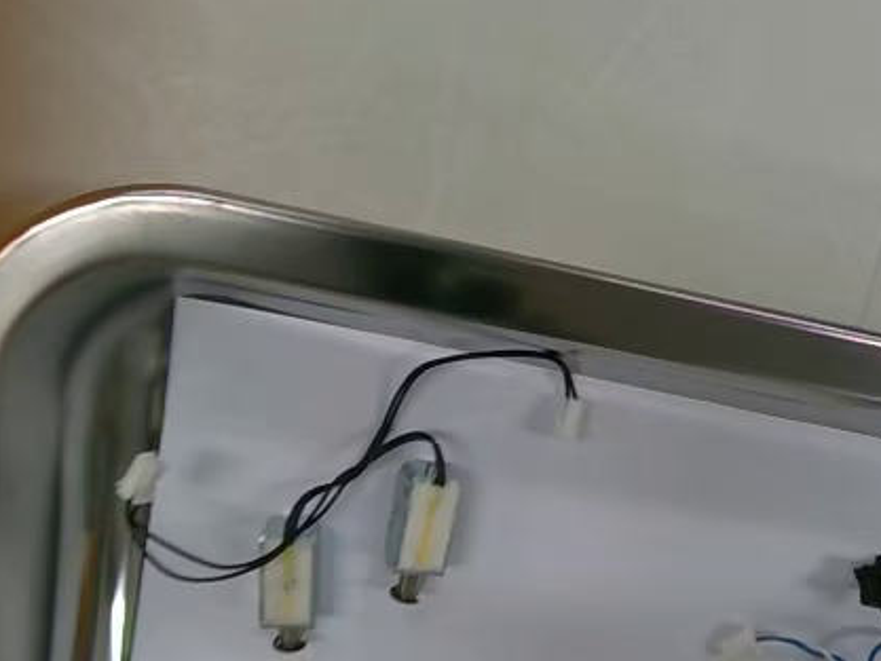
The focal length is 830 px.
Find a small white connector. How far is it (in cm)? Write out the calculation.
Position in the image: (138, 484)
Endpoints: (129, 503), (149, 452)
Size in pixels = √((149 - 129)² + (503 - 452)²) = 55 px
Actual size ≈ 1.1 cm
Depth = focal length · actual size / size in pixels = 830 · 1.1 / 55 = 16.6 cm
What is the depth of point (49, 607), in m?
0.157
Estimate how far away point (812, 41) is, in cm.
15.9
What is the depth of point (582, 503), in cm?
17.7
